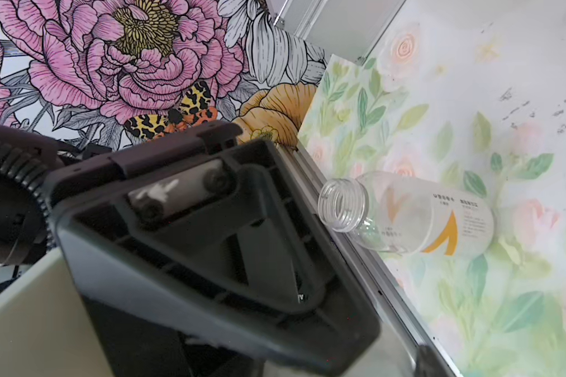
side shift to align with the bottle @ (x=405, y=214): right by 5.4 cm
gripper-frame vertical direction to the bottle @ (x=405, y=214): down
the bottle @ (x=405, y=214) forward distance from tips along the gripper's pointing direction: 19.3 cm
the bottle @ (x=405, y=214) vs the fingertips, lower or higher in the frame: higher
